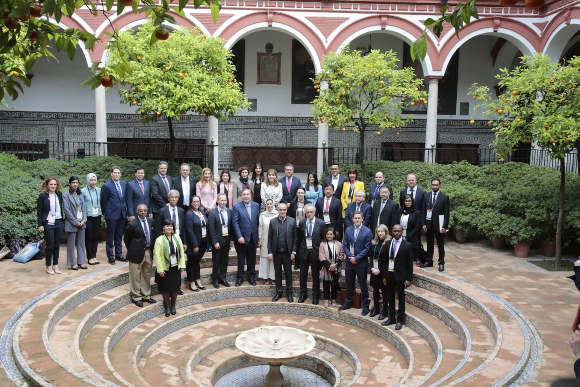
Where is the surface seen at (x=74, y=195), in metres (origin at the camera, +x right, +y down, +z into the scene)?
(-3.55, 0.03, 8.82)

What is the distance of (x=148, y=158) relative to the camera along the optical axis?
17.9 metres

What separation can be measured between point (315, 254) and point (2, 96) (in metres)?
5.41

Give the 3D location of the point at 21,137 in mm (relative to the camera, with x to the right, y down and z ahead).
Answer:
(-9741, -2017, 19469)

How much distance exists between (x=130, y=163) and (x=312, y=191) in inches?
215

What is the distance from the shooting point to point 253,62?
19.9 m

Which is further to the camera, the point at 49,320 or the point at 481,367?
the point at 49,320

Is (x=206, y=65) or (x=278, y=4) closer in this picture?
(x=206, y=65)

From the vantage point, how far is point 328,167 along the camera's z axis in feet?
55.3

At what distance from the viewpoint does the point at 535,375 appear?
18.7ft

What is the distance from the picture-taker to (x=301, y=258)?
8.76 m

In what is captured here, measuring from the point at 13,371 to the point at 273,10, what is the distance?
13178mm

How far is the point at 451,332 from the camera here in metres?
7.70

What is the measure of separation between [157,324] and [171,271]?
87 cm

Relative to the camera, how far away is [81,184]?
11859 millimetres

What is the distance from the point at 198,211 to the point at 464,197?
6105 mm

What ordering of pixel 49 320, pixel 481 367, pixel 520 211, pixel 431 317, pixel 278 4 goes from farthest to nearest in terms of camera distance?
pixel 278 4
pixel 520 211
pixel 431 317
pixel 49 320
pixel 481 367

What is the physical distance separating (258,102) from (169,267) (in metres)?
12.8

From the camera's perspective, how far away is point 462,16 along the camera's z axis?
12.5ft

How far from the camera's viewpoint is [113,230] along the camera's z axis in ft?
30.9

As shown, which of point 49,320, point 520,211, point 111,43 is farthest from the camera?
point 520,211

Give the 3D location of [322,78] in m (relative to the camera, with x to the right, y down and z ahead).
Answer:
(0.82, -2.87, 13.34)

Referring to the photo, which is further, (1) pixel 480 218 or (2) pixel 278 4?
(2) pixel 278 4
